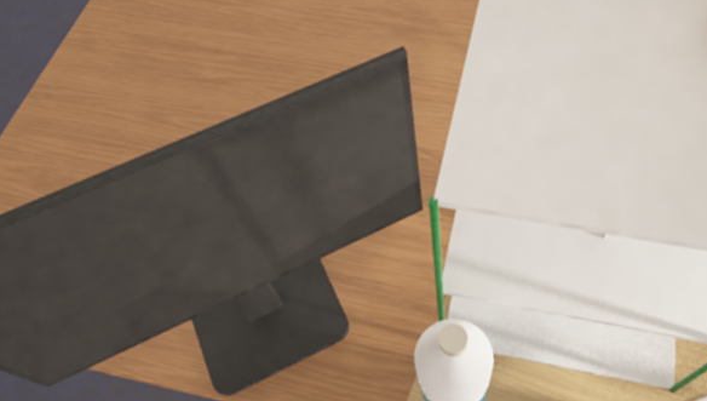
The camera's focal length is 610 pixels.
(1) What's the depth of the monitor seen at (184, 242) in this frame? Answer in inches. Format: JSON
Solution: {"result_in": 27.8}
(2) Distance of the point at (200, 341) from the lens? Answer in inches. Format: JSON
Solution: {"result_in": 38.3}
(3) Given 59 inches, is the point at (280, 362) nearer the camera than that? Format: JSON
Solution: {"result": true}
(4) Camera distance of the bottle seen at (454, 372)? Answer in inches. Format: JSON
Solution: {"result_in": 25.1}
